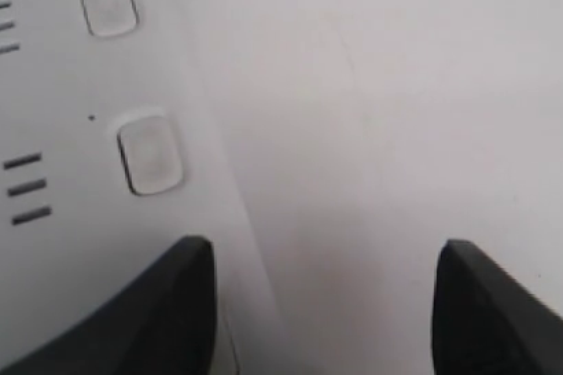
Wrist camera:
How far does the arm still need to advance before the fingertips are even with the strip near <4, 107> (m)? 0.039 metres.
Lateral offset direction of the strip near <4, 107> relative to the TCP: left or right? For the strip near <4, 107>, it's left.
